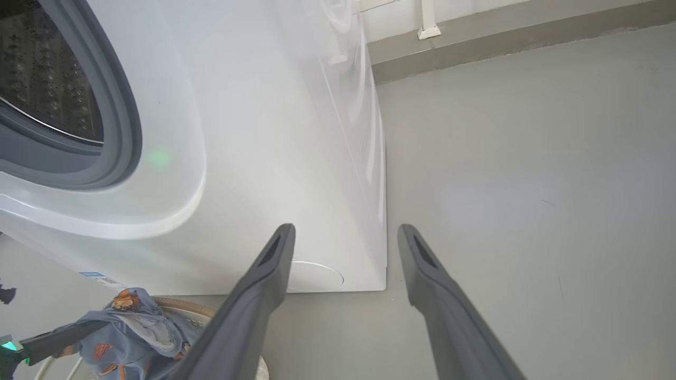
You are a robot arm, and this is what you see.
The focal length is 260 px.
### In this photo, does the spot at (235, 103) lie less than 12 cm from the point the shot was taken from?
nope

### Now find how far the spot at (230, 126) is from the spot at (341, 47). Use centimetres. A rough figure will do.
16

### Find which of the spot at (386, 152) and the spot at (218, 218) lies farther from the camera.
spot at (386, 152)

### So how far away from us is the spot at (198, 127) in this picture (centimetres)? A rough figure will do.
20

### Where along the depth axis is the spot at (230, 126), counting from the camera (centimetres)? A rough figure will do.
19

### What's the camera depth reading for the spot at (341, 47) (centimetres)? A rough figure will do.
28

